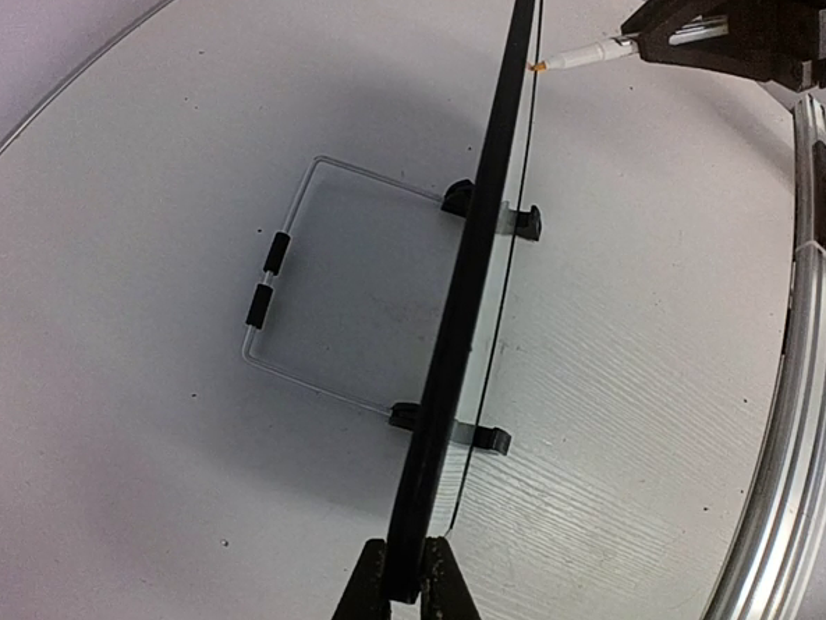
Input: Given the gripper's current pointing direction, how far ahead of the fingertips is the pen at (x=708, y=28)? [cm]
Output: 15.0 cm
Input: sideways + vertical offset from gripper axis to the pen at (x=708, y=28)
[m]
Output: 0.144 m right / 0.139 m up
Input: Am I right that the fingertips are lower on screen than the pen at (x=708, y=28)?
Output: yes
